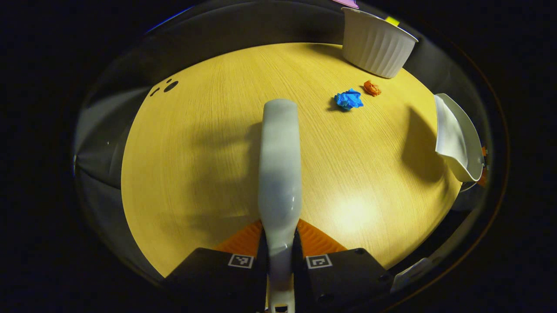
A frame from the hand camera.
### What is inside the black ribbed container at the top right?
The ribbed container is white, not black, and its contents can't be clearly seen.

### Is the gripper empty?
No, it holds a pale object.

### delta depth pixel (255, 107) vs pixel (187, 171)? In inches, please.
About 1.4 inches further away.

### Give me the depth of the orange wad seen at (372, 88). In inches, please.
Approximately 7.9 inches.

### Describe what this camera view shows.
A gripper with orange fingers holds a long, pale object upright in the view over a light wooden surface. Two small crumpled wads lie near a white ribbed container at the upper right, and another white object with a curved edge sits at the right. The edges of the picture are dark, as in a wide-angle lens view.

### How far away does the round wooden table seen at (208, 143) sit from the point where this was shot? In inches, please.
Somewhere near 7.4 inches.

